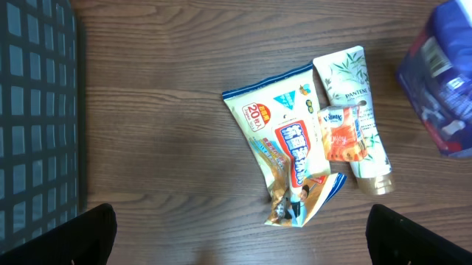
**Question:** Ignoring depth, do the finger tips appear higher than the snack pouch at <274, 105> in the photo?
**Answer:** no

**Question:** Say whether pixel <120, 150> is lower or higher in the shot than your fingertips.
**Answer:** higher

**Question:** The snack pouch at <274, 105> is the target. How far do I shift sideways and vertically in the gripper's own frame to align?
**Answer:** 5.2 cm to the right / 3.9 cm down

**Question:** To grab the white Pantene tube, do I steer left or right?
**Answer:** right

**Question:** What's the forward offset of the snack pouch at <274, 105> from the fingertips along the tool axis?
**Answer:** approx. 24.2 cm

